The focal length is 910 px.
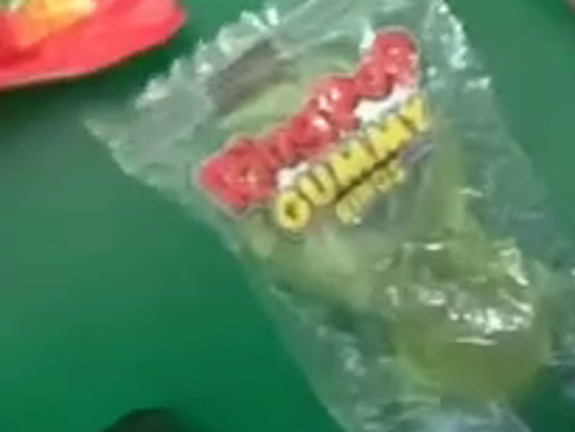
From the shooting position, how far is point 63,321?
4.33 inches

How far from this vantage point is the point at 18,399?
110 millimetres

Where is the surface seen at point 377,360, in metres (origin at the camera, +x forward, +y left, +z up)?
(0.105, -0.010, -0.017)

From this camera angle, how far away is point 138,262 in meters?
0.110

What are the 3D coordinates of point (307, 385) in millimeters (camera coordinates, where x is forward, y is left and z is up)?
(110, -2, -21)

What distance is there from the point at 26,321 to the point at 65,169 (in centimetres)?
1.9

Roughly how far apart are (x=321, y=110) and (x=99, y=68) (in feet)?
0.088

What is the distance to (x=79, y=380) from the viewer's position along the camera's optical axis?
110 mm

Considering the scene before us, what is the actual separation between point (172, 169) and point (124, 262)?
13mm

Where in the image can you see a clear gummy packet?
(391, 267)

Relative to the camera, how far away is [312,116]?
104 millimetres

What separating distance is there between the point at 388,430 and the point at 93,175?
0.046m

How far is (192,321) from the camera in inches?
4.33

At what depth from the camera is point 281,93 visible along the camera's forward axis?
10.5 centimetres

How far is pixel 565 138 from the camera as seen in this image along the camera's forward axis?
110mm
